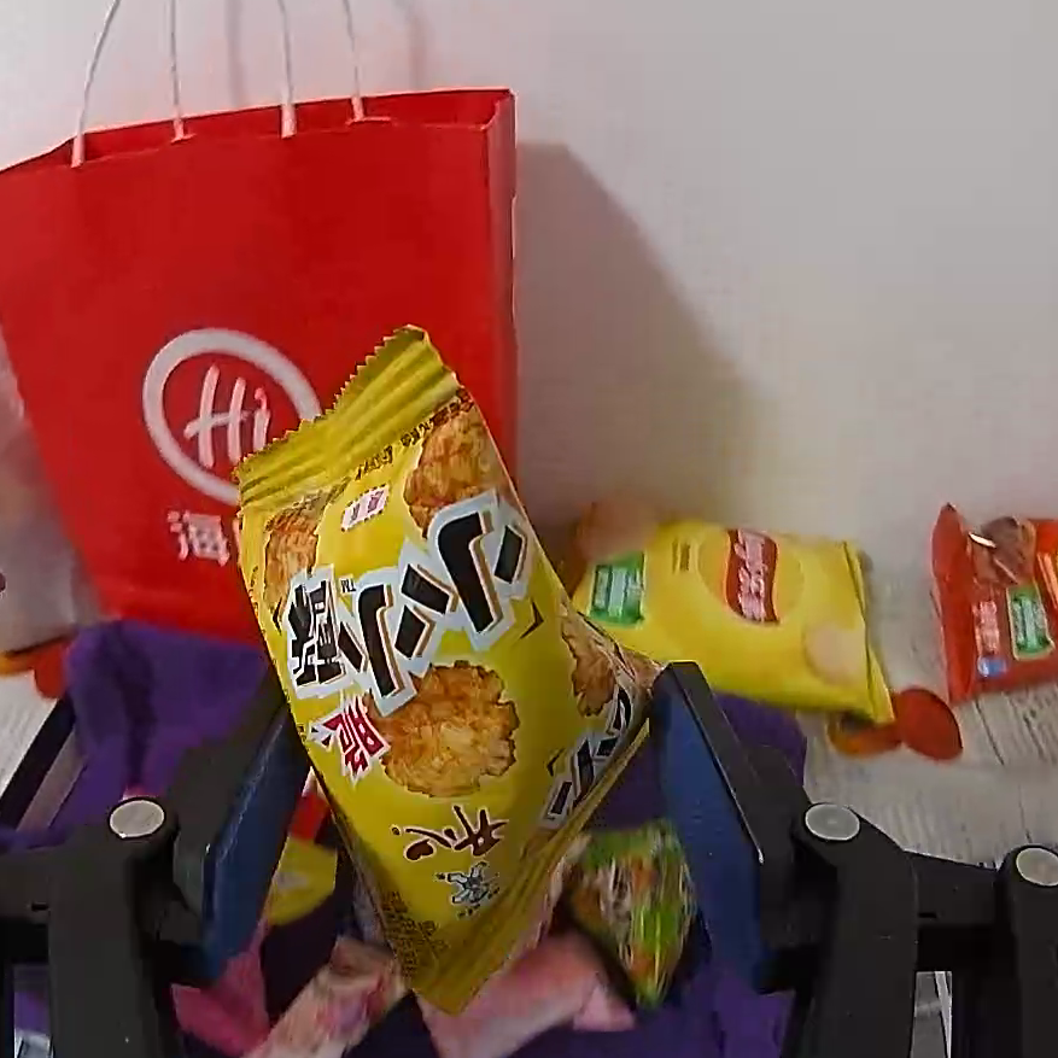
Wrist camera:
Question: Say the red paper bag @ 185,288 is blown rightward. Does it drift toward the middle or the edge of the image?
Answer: The middle.

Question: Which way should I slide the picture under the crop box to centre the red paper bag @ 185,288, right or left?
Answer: Right.

